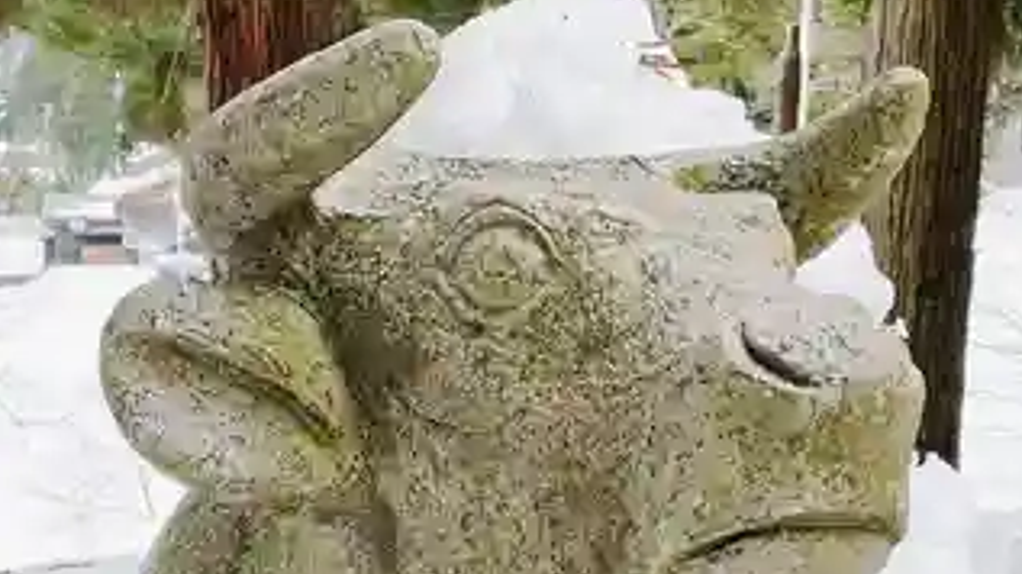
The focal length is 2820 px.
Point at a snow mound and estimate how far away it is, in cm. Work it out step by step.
Location: (562, 85)
Edge pixels: (436, 82), (739, 101)
Size in the image = √((739 - 436)² + (101 - 82)²) = 304 px
True size ≈ 23.6 cm
Depth = focal length × true size / size in the image = 2820 × 23.6 / 304 = 218.9 cm
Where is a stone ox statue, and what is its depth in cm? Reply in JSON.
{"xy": [511, 546], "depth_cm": 178.0}
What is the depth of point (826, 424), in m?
1.68
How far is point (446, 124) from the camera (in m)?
2.10
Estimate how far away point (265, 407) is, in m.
1.76
